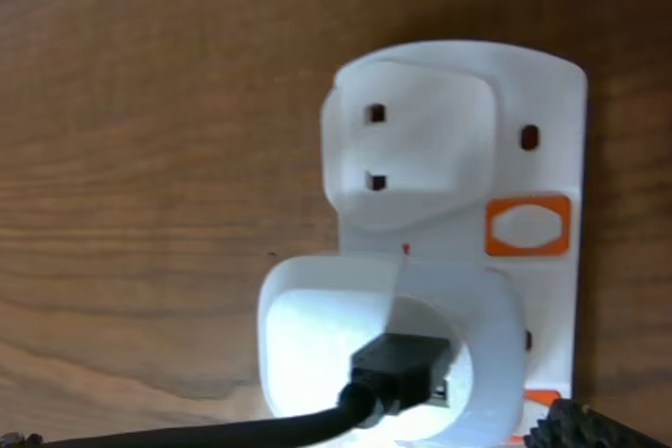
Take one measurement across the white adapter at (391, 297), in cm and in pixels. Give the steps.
Physical size ~ 8.5 cm
Edges: (262, 290), (575, 308)
Size in the image = sqrt((575 - 262)**2 + (308 - 290)**2) = 314 px
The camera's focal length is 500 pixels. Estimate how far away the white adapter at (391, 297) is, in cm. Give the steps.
Depth = focal length * physical size / size in the image = 500 * 8.5 / 314 = 13.5 cm
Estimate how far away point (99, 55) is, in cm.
21.5
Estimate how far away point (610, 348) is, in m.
0.153
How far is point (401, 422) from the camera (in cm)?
12.3
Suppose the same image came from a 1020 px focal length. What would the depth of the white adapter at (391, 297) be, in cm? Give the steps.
Depth = focal length * physical size / size in the image = 1020 * 8.5 / 314 = 27.6 cm
